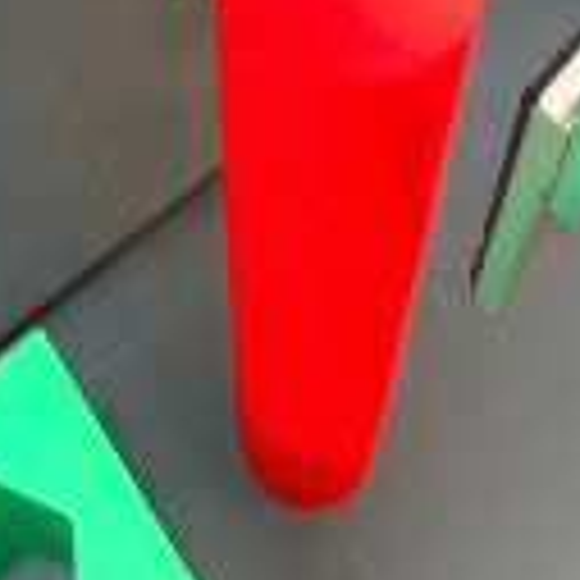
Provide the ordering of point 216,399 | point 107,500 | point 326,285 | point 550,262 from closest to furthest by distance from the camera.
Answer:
1. point 326,285
2. point 107,500
3. point 216,399
4. point 550,262

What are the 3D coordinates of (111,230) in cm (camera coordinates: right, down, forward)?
(-6.7, -1.7, 27.0)

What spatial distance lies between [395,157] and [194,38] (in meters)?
0.170

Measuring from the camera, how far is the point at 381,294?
0.525ft

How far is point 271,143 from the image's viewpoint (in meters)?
0.131

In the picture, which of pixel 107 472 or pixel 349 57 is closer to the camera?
pixel 349 57

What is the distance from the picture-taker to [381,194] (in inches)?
5.28

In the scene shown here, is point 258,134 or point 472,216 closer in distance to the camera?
point 258,134

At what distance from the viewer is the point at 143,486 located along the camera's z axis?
0.243 m

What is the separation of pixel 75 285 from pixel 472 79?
7.39 inches

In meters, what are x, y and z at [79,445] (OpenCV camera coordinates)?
(-0.057, 0.031, 0.195)

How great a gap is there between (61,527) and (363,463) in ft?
0.310

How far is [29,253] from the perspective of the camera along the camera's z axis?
0.256 m

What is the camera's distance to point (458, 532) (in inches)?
9.47

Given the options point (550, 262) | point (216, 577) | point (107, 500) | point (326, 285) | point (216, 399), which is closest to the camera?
point (326, 285)

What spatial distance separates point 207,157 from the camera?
11.25 inches

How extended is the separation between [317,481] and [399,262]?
8.7 cm

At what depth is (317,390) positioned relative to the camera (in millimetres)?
184

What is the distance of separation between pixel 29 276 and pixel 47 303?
11mm

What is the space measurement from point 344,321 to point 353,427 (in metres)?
0.048

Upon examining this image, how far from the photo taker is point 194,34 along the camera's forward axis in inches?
10.94

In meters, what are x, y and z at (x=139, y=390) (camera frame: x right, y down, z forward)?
(-0.054, 0.027, 0.257)

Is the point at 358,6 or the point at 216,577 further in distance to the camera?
the point at 216,577
